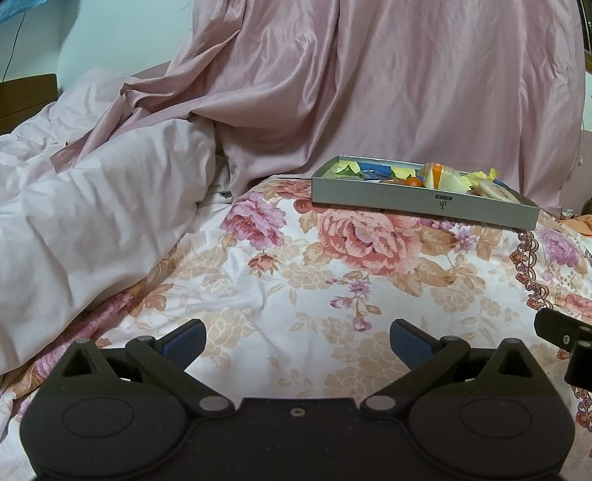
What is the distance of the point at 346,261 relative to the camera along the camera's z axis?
37.7cm

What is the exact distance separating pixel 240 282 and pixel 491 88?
0.706 meters

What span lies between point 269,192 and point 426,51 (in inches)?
20.25

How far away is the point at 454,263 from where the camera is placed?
35.7 centimetres

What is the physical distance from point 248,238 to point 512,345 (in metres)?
0.358

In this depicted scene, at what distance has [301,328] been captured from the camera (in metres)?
0.271

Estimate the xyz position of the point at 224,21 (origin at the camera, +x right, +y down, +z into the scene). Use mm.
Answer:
(-147, -451, 440)

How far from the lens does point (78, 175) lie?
9.38 inches

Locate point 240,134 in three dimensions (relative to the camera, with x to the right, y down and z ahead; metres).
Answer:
(-0.103, -0.197, 0.494)

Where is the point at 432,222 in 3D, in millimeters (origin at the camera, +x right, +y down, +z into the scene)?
(189, -27, 362)

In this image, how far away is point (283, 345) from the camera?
0.248m

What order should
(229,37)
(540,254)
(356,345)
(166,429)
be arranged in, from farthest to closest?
(229,37), (540,254), (356,345), (166,429)

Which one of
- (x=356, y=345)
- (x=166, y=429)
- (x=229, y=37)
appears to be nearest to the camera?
(x=166, y=429)

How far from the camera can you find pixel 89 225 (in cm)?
23.5

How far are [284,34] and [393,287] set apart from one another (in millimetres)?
565

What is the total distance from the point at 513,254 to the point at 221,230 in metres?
0.456

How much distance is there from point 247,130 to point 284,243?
0.240 metres

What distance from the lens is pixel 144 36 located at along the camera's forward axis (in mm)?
665

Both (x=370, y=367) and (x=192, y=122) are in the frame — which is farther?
(x=192, y=122)

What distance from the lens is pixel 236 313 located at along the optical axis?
266 millimetres

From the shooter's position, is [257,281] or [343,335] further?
[257,281]

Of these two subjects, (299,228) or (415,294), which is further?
(299,228)

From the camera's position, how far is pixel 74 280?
8.36 inches
